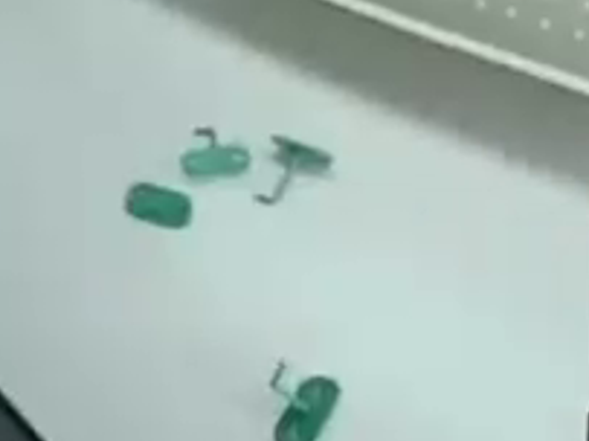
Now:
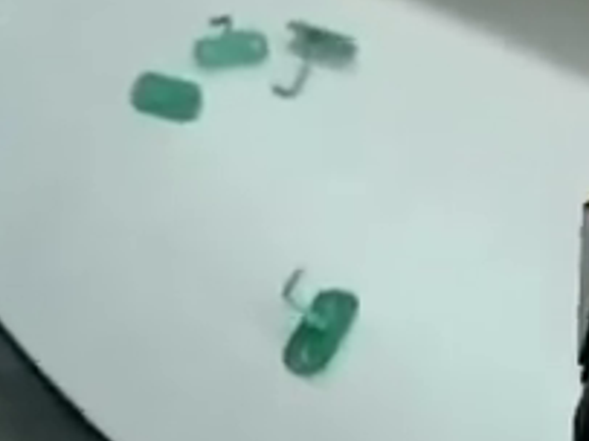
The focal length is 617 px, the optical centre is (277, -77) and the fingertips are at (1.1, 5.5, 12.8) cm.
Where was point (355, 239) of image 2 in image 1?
[335, 332]
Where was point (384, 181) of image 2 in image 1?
[361, 280]
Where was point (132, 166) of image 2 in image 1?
[126, 269]
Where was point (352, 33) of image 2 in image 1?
[328, 145]
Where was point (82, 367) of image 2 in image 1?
[76, 429]
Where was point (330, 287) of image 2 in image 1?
[314, 376]
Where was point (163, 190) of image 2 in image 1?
[156, 292]
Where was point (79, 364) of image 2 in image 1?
[74, 426]
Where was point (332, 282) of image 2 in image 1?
[315, 371]
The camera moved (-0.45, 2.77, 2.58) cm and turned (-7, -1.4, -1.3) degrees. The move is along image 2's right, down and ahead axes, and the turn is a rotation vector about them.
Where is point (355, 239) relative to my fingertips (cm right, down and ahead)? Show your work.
Match in image 1: (335, 332)
Lens distortion: large, but it has little effect on this depth
Corrected for the turn = (335, 332) rotated by (7, 1.4, 1.3) degrees = (338, 233)
Shift in x = 338 - 355 = -17 px
Pixels from centre = 338 - 277 = 61 px
Depth = (focal length * move right - pixels from centre * move ahead) / shift = (617 * (-0.45) - 61 * 2.58) / (-17) = (-277.65 - 157.38) / (-17) = -435.03 / (-17) = 25.6 cm
Right of the camera ~ 3.6 cm
Down from the camera ~ 14.6 cm
From the fingertips = (right, down, depth) - fingertips = (3.6, 14.6, 25.6) - (1.1, 5.5, 12.8) = (2.5, 9.1, 12.8) cm
Between the fingers? no
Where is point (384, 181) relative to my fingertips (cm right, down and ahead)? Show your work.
Match in image 1: (361, 280)
Lens distortion: too large to triangulate
Estimated depth ~ 28.5 cm
Right of the camera ~ 5.3 cm
Down from the camera ~ 12.9 cm
From the fingertips = (right, down, depth) - fingertips = (5.3, 12.9, 28.5) - (1.1, 5.5, 12.8) = (4.2, 7.4, 15.7) cm
Between the fingers? no
